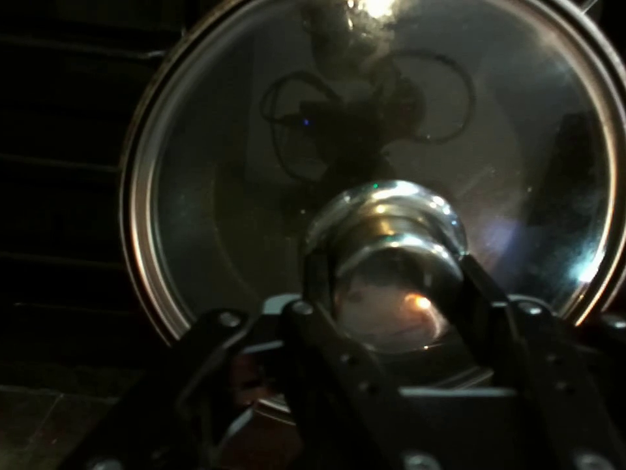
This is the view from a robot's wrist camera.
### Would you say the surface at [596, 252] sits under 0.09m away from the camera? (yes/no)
no

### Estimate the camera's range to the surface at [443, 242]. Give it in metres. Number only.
0.156

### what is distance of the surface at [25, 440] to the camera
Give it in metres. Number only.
0.304

